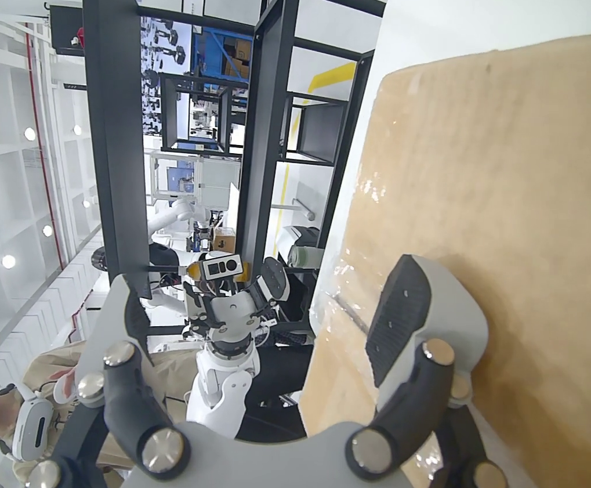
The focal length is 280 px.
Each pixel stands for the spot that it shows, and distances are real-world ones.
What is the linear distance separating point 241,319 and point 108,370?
0.970ft

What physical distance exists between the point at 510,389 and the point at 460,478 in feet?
0.104

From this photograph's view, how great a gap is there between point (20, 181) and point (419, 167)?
18.641 feet

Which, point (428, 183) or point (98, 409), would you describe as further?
point (428, 183)

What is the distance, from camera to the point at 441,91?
102 mm

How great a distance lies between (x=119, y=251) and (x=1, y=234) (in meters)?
4.846

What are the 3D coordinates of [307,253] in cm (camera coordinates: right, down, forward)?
(3.3, 5.1, 105.8)

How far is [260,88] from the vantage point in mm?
700

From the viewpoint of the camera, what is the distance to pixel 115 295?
9.6cm

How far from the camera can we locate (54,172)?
157.92 inches

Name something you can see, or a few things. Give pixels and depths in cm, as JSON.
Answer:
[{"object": "box", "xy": [527, 202], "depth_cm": 7.6}]

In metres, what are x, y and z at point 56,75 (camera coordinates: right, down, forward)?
(-3.419, -2.408, 3.618)

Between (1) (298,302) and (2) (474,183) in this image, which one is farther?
(1) (298,302)

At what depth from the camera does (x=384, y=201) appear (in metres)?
0.133

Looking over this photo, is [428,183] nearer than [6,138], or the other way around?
[428,183]

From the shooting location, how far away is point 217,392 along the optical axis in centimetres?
43.7

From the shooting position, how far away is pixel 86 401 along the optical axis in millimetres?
68

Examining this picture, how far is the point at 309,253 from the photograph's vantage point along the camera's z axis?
1.059 meters
